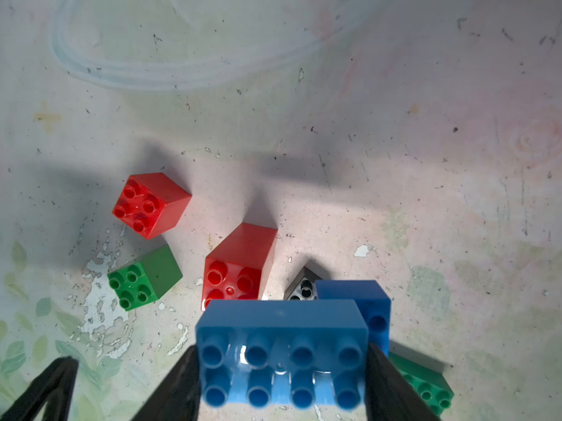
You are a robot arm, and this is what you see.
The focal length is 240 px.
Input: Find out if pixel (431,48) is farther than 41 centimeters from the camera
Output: No
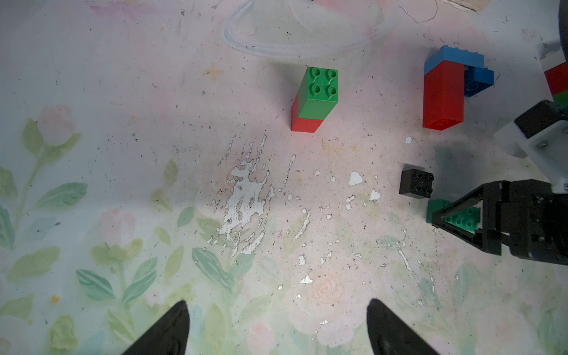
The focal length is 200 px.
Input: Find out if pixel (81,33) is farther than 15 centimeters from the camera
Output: Yes
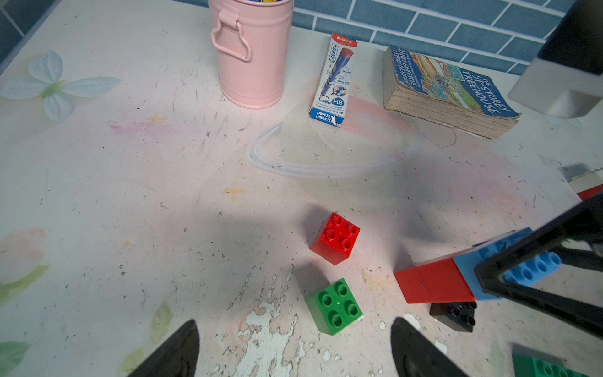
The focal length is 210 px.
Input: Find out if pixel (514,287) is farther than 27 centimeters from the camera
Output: No
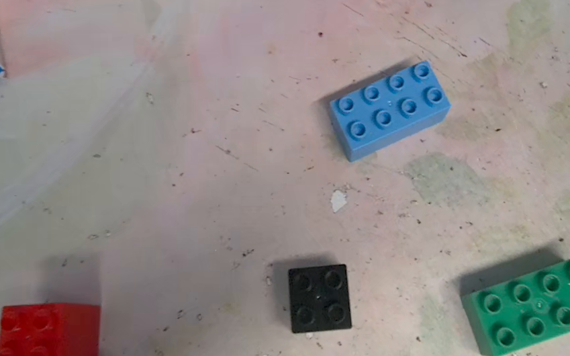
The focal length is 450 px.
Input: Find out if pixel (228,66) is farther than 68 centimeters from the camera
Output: No
